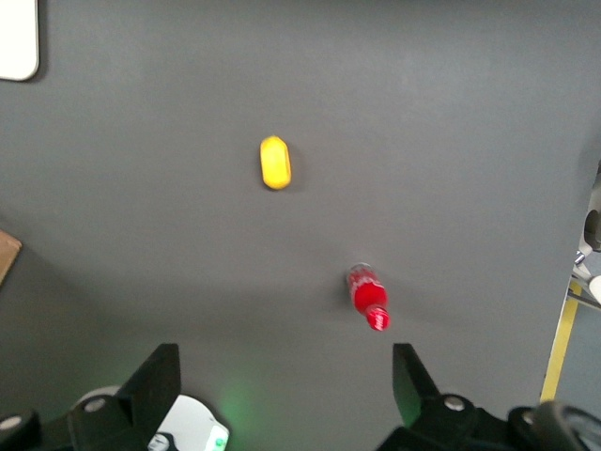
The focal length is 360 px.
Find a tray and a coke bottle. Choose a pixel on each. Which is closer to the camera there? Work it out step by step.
Tray: pixel (17, 37), depth ~ 57.7 cm
Coke bottle: pixel (366, 297), depth ~ 50.7 cm
Comparison: 50.7 < 57.7
Closer: coke bottle
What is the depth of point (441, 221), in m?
0.625
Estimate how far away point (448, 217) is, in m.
0.624
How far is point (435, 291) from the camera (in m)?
0.647
